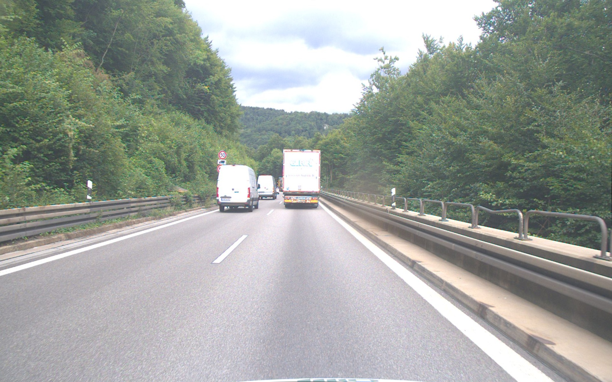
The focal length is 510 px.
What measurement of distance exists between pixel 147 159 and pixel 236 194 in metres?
5.02

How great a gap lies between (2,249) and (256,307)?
7153mm

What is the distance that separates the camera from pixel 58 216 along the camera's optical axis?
45.1 feet

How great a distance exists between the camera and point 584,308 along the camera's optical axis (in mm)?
5394

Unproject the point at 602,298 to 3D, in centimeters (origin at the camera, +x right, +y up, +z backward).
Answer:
(276, -100, -487)

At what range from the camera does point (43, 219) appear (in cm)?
1288

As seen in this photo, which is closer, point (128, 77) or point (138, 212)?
point (138, 212)

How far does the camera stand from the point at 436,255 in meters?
11.0

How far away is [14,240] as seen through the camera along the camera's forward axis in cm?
1140

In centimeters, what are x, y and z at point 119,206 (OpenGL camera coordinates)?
(-692, -63, -1861)

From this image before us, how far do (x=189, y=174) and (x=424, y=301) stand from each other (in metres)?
32.2

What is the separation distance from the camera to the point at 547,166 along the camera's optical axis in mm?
19702

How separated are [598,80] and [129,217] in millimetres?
21047

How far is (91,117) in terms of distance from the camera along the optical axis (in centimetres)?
1909

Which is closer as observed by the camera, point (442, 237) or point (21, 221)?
point (442, 237)

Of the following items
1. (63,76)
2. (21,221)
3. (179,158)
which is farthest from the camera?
(179,158)

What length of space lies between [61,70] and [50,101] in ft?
9.27

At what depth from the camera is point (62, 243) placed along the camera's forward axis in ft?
43.7

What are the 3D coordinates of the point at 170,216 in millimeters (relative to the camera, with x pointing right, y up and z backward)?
(-6778, -1321, -24813)

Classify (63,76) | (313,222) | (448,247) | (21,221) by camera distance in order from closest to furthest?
1. (448,247)
2. (21,221)
3. (63,76)
4. (313,222)

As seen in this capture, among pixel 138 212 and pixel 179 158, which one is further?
pixel 179 158

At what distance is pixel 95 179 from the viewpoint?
2015 cm

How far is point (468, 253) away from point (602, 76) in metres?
18.8
